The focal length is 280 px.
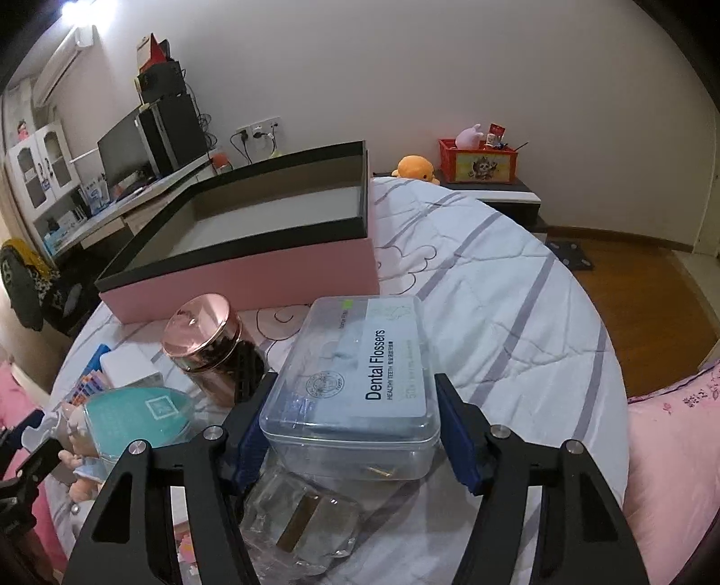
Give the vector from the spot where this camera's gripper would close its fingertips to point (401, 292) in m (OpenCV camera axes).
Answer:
(0.030, -0.047, 0.054)

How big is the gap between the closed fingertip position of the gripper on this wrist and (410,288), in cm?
8.3

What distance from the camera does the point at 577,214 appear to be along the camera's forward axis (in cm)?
121.9

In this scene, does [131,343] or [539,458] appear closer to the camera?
[539,458]

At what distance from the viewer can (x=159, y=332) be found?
202 millimetres

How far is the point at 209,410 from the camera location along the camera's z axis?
144 mm

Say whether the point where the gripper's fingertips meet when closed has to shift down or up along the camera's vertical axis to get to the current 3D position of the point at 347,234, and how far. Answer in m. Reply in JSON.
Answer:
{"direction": "up", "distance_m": 0.078}

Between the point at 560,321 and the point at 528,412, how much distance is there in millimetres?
70

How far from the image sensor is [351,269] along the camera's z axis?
171mm

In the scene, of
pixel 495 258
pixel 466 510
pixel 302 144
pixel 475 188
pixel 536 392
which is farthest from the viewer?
pixel 302 144

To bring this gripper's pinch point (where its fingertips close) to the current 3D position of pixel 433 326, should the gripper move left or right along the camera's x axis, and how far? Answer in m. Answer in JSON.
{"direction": "right", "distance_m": 0.045}

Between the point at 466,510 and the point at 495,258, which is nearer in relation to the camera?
the point at 466,510

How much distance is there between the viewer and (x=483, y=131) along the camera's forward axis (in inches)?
40.37

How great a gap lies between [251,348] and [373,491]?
89mm

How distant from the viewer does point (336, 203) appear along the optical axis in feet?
0.98

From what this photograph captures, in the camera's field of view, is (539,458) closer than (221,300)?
Yes

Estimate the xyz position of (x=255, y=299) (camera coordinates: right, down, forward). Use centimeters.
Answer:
(-7.1, -0.6, 19.1)

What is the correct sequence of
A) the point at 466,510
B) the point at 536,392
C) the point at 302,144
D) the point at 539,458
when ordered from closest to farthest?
the point at 539,458 → the point at 466,510 → the point at 536,392 → the point at 302,144

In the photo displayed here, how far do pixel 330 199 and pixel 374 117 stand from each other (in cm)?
105.6

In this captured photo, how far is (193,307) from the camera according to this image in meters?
0.14

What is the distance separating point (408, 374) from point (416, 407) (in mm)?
15

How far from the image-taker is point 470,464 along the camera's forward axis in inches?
2.57

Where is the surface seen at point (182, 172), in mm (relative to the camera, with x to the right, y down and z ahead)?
(-739, -585, 922)

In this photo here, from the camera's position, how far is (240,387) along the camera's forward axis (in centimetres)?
12.0

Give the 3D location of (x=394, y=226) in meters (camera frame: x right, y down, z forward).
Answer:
(0.037, -0.075, 0.246)

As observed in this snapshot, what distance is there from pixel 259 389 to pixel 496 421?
10.6 cm

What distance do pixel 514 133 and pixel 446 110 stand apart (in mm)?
369
